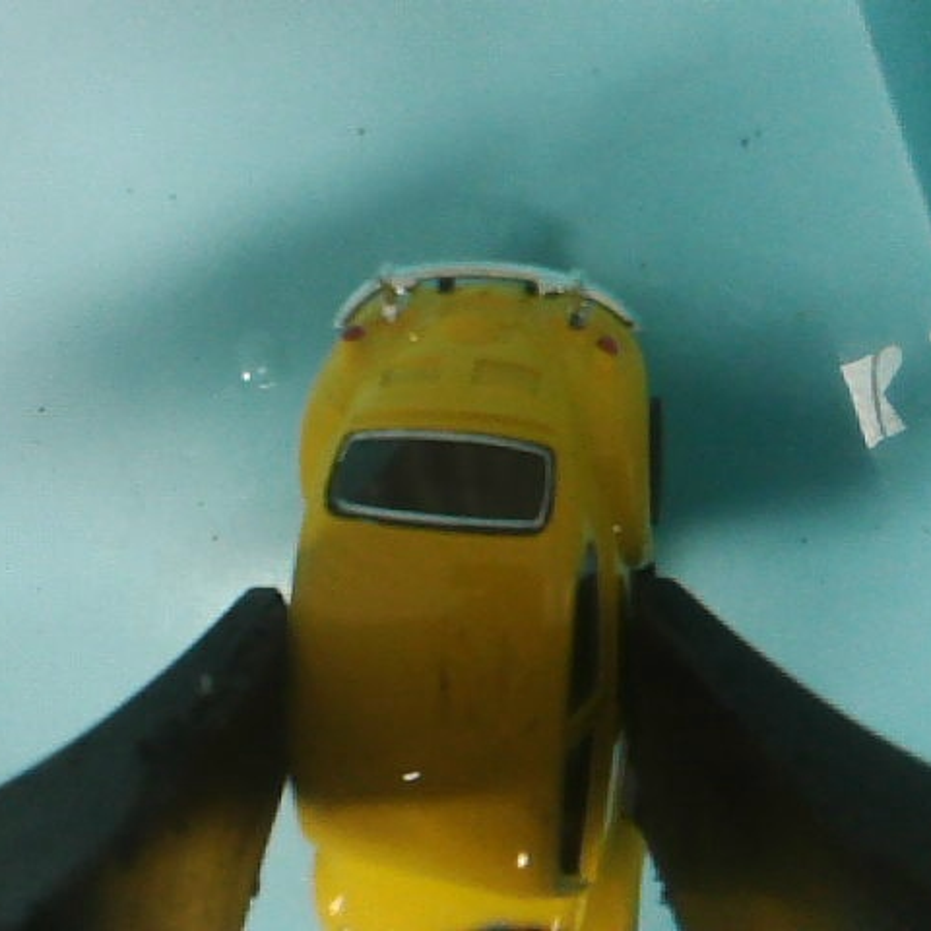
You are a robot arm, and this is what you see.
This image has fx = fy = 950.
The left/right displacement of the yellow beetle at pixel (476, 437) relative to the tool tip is 0.3 cm right.
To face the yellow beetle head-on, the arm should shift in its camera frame up.
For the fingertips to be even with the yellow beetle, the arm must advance 0.8 cm.
